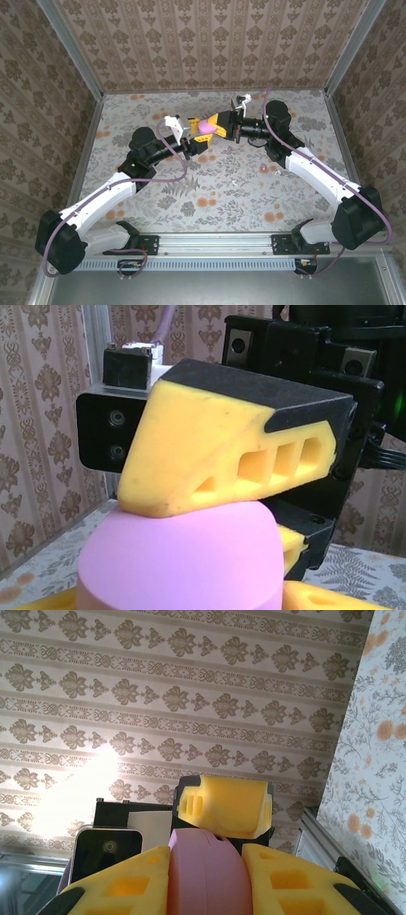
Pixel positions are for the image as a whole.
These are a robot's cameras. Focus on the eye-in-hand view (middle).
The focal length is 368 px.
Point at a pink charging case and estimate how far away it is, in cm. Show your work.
Location: (177, 567)
Endpoints: (76, 596), (281, 596)
Size in the image = 281 - 76 = 205 px
Actual size ≈ 3.9 cm
Distance = focal length · actual size / size in the image = 368 · 3.9 / 205 = 7.0 cm
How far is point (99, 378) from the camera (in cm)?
82.6
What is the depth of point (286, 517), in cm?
14.0
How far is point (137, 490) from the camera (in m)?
0.083
